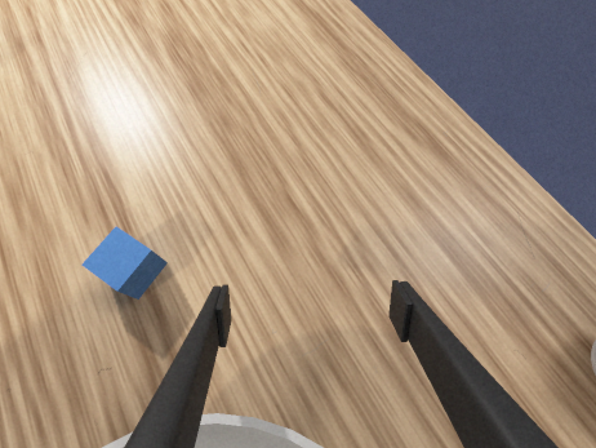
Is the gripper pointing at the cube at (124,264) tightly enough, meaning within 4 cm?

no

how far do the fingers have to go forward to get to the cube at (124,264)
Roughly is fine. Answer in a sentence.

The approach depth from the fingertips to the cube at (124,264) is about 3 cm.

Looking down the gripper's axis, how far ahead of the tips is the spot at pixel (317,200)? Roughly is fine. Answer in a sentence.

Moving straight along its axis, the tool tip reaches the level of the spot at pixel (317,200) after 8 cm.

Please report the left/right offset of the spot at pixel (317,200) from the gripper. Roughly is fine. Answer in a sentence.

The arm's lateral step to align the jaws with the spot at pixel (317,200) is 1 cm to the right.

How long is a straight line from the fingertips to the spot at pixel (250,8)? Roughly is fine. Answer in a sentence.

Measured from the fingertips, the spot at pixel (250,8) is 24 cm away.

